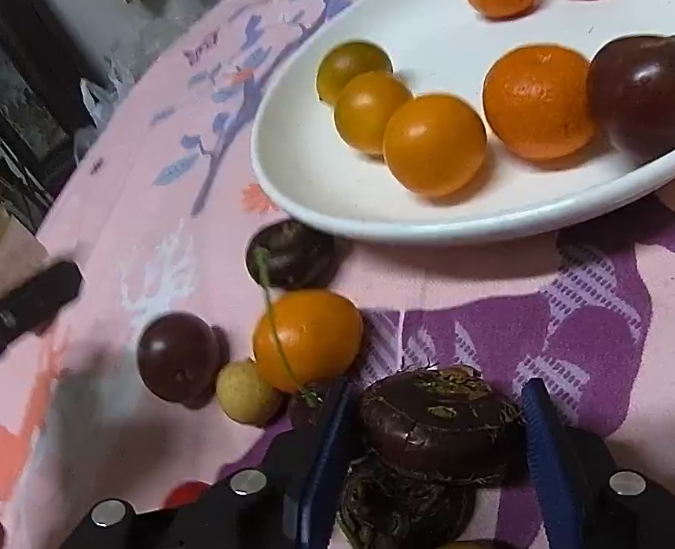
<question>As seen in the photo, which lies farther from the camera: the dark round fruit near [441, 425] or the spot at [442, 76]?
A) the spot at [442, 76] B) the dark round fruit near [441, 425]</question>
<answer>A</answer>
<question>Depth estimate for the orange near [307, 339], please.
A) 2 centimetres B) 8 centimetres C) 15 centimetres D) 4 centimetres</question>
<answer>C</answer>
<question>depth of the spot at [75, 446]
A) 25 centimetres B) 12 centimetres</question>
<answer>A</answer>
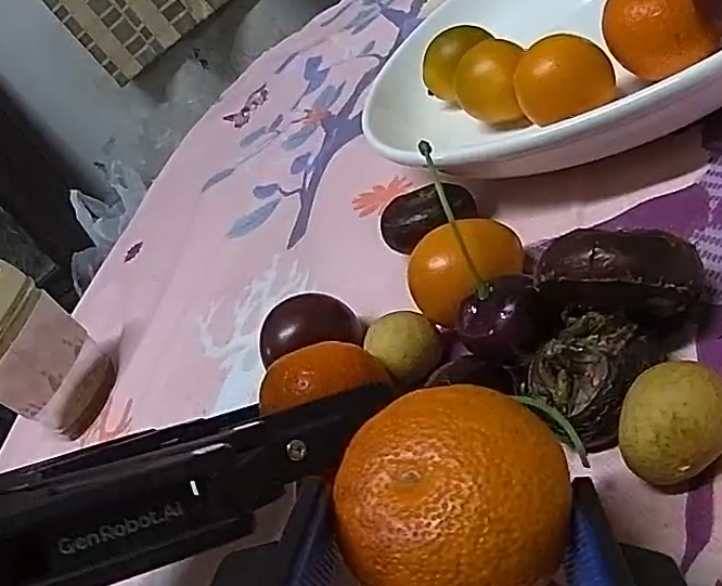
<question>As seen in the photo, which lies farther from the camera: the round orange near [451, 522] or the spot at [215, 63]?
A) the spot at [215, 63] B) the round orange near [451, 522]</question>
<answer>A</answer>
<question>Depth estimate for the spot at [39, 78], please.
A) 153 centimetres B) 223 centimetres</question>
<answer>A</answer>
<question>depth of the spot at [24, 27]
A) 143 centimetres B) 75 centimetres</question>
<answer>A</answer>
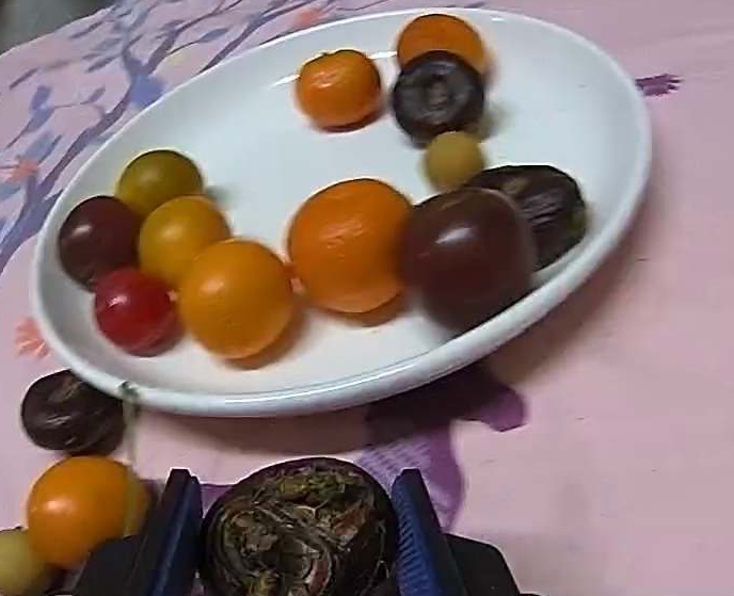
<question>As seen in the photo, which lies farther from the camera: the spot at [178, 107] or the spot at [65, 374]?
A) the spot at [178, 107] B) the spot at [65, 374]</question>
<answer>A</answer>
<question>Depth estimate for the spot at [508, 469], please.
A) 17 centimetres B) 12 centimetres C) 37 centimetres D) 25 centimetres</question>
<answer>A</answer>
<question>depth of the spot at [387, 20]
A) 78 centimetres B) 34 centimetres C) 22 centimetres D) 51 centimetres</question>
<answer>B</answer>
